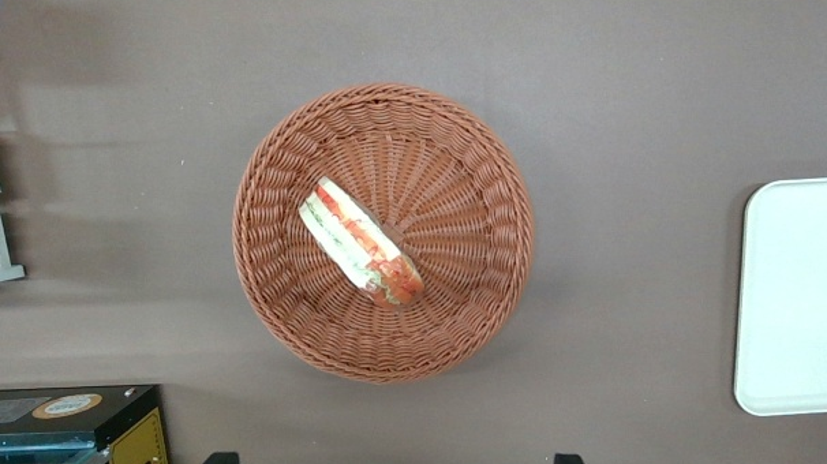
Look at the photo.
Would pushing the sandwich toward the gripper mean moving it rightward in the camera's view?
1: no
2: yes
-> 2: yes
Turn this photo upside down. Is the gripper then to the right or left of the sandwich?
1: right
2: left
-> 2: left
